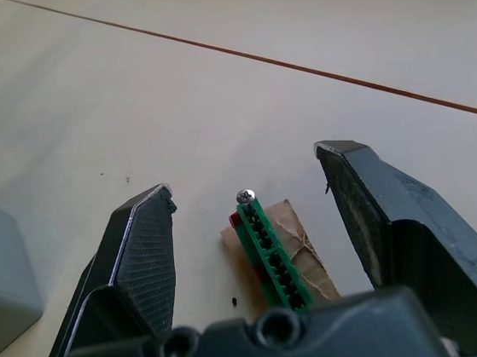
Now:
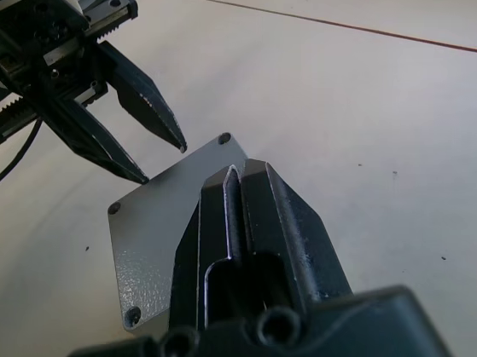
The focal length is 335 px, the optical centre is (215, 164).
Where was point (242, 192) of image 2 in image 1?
on the gripper
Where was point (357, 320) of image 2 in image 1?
on the gripper
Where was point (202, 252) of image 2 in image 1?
on the gripper
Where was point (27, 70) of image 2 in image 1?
out of view
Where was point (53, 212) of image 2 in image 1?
out of view
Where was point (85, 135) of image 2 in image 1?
out of view
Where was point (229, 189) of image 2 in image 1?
on the gripper
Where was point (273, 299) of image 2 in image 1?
on the gripper
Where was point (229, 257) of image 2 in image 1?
on the gripper
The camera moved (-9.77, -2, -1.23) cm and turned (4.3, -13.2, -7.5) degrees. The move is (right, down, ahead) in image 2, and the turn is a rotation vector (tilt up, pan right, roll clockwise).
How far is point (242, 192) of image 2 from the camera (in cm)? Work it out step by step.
Same point in image 1: it moves with the camera, so can't triangulate
Depth: about 7.8 cm
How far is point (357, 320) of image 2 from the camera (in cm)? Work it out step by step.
Same point in image 1: it moves with the camera, so can't triangulate
Depth: about 4.7 cm
